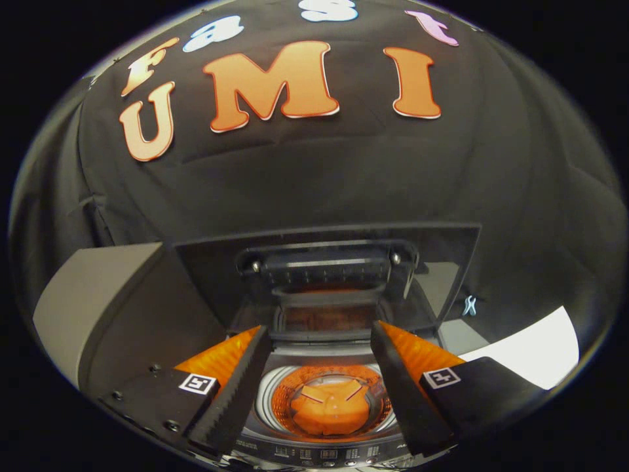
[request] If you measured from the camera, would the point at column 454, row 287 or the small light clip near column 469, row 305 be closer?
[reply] Pretty sure it's the point at column 454, row 287.
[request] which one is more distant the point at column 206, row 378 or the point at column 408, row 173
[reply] The point at column 408, row 173, it's more distant.
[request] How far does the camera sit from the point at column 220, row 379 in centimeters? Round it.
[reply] It's about 7 centimeters away.
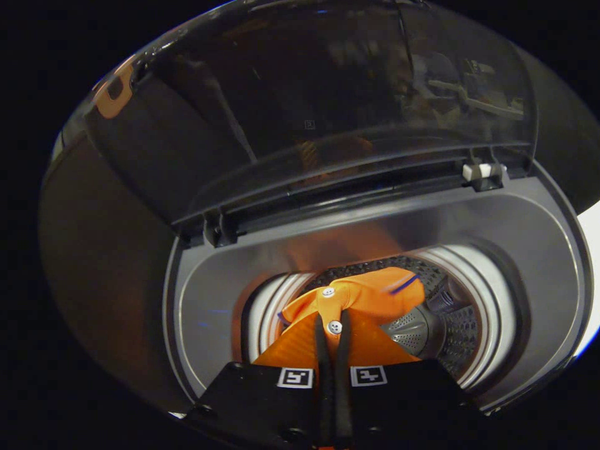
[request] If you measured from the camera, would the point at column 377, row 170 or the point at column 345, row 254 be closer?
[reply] Pretty sure it's the point at column 377, row 170.
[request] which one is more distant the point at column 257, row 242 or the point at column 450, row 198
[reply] The point at column 257, row 242, it's more distant.
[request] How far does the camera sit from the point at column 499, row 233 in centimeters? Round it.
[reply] It's about 11 centimeters away.
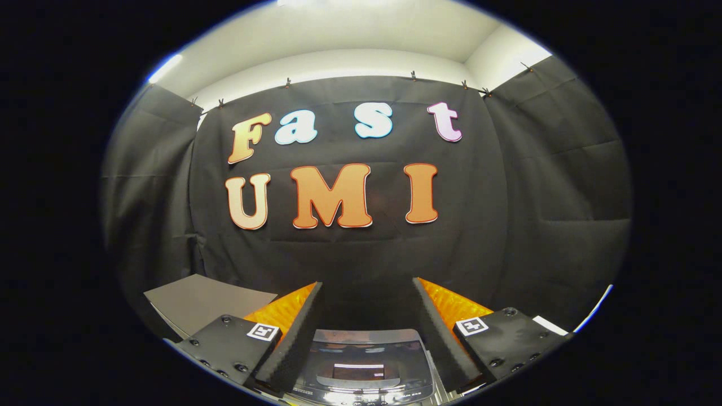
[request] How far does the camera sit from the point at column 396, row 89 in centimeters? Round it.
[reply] It's about 85 centimeters away.
